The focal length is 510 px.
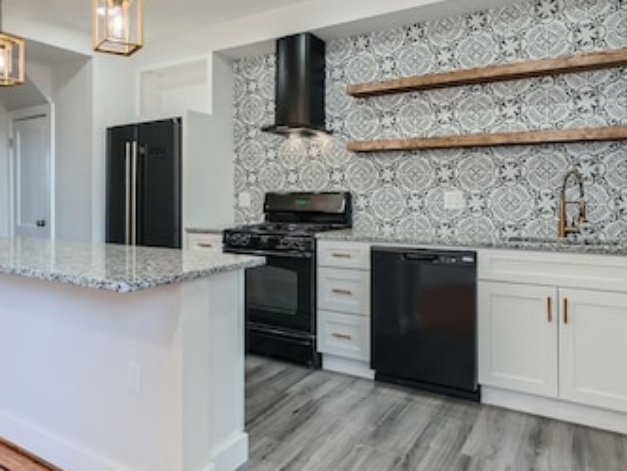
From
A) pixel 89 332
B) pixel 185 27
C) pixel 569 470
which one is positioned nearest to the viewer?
pixel 89 332

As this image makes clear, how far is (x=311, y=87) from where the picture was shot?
3.80 m

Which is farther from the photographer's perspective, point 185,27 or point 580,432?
point 185,27

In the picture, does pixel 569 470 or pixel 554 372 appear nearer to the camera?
pixel 569 470

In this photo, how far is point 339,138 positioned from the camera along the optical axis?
13.1 feet

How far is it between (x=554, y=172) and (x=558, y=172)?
0.02 m

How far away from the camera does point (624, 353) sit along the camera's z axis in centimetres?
270

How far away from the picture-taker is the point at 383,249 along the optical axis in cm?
315

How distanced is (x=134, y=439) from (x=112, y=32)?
1.60 meters

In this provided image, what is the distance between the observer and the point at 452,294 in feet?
9.79

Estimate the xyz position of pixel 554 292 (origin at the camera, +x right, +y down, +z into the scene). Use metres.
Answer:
(1.22, 0.28, 2.82)

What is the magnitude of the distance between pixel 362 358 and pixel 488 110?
182 centimetres

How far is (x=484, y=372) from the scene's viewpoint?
3006mm

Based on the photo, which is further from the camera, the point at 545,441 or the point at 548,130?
the point at 548,130

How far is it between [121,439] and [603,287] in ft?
7.71

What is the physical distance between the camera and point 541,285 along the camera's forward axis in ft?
9.35

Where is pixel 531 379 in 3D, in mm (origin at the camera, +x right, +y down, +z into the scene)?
(1129, 744, 2903)

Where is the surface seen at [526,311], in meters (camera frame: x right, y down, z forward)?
(1.11, 0.39, 2.90)

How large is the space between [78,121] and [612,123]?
4.04m

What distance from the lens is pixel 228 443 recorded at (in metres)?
2.14

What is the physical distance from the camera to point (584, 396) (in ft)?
9.15

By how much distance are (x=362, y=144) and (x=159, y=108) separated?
2.23 m

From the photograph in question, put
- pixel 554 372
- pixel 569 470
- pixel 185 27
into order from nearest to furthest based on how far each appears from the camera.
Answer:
pixel 569 470, pixel 554 372, pixel 185 27
